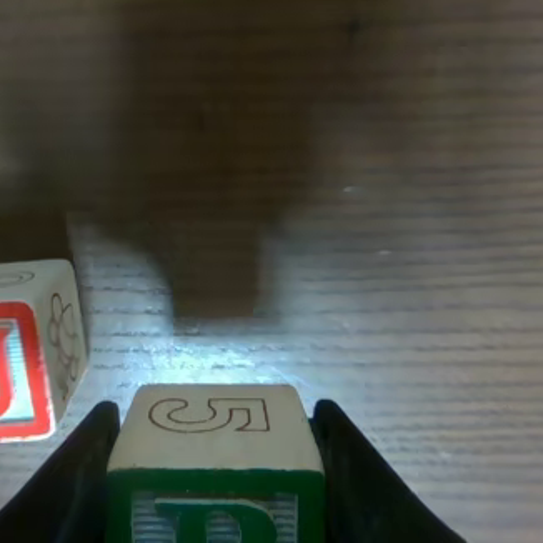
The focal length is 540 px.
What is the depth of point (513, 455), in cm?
14.2
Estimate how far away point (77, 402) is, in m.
0.14
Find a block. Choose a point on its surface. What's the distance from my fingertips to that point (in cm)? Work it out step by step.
Where the fingertips would meet: at (198, 435), depth ≈ 9.5 cm
Block: at (217, 478), depth ≈ 7.0 cm
Ahead = object depth - fingertip depth = 7.0 - 9.5 = -2.5 cm
Right of the fingertips ≈ 0.3 cm
Down from the fingertips ≈ -0.3 cm
Total distance = sqrt(ahead^2 + right^2 + down^2) = sqrt((-2.5)^2 + 0.3^2 + (-0.3)^2) = 2.5 cm
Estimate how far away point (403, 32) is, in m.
0.12
